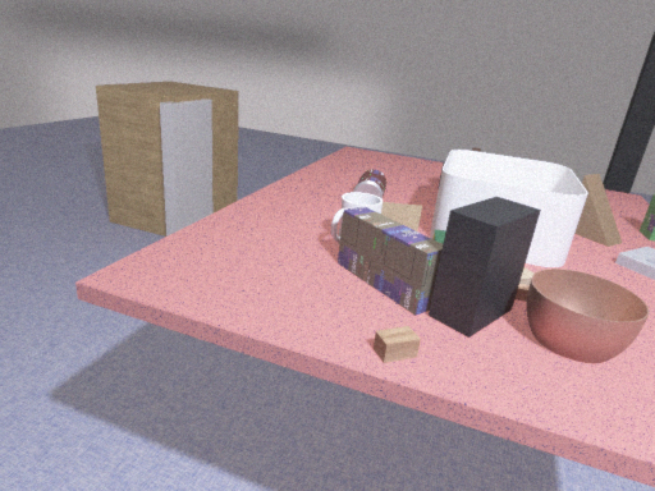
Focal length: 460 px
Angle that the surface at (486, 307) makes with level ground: 90°
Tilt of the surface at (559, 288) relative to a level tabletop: 82°
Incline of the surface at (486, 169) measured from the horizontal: 90°
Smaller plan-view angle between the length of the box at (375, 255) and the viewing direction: 38°
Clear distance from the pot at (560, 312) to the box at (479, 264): 2 cm
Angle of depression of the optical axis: 24°
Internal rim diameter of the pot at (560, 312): 13 cm
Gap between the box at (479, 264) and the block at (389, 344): 8 cm
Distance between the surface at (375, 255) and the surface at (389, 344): 19 cm
